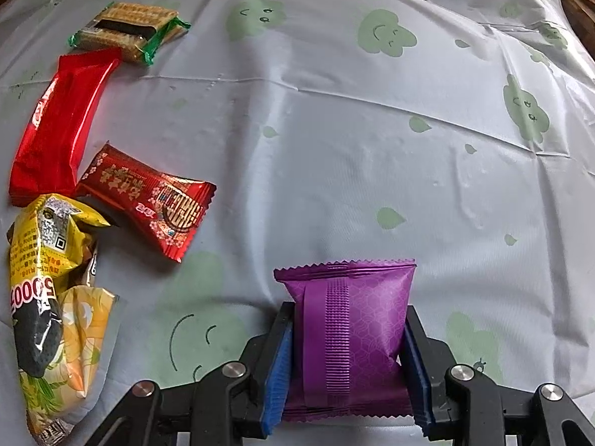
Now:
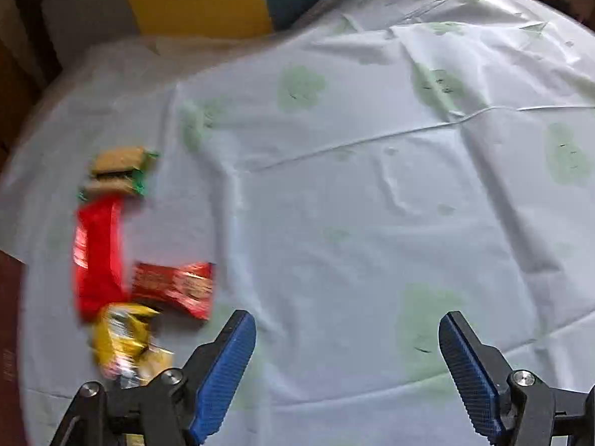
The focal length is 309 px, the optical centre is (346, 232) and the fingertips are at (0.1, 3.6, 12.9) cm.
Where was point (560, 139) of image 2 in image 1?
out of view
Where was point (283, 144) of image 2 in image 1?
[351, 79]
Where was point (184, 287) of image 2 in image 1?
[162, 205]
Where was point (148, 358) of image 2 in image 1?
[79, 294]
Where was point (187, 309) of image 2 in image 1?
[156, 238]
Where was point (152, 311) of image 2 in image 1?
[103, 221]
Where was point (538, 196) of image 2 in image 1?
[584, 263]
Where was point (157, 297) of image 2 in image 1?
[116, 203]
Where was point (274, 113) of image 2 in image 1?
[349, 42]
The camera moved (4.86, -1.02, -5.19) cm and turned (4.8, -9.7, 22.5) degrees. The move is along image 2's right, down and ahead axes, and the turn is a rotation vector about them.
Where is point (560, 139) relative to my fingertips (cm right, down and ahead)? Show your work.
Same point in image 1: out of view, so can't triangulate
Depth by eye ≈ 20.3 cm
Right of the camera ≈ 17.8 cm
Down from the camera ≈ -7.7 cm
Offset = (right, down, depth) - fingertips = (17.8, -7.7, 20.3) - (0.1, 3.6, 12.9) = (17.7, -11.3, 7.4) cm
Between the fingers? no
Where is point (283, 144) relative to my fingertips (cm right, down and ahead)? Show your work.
Same point in image 1: (351, 79)
Lens distortion: large, but it has little effect on this depth
With the camera's turn undone = (351, 79) rotated by (-4.8, 9.7, -22.5) degrees = (349, 109)
Parallax in x = 349 - 283 = 66 px
Pixels from centre = 349 - 346 = 3 px
Depth = (focal length × move right - pixels from centre × move ahead) / parallax = (309 × 4.86 - 3 × (-5.19)) / 66 = (1501.74 - (-15.57)) / 66 = 1517.31 / 66 = 23.0 cm
Right of the camera ≈ -4.9 cm
Down from the camera ≈ -6.8 cm
Offset = (right, down, depth) - fingertips = (-4.9, -6.8, 23.0) - (0.1, 3.6, 12.9) = (-5.0, -10.4, 10.1) cm
Between the fingers? no
